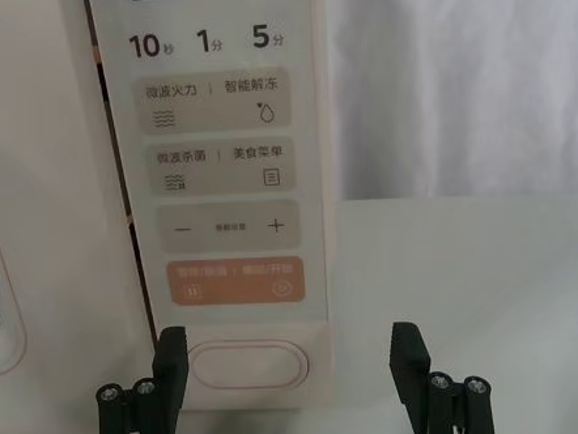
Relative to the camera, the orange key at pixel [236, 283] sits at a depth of 22 centimeters.
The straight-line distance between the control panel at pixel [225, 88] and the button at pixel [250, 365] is 13 centimeters.
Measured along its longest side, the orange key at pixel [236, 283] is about 6 centimeters.
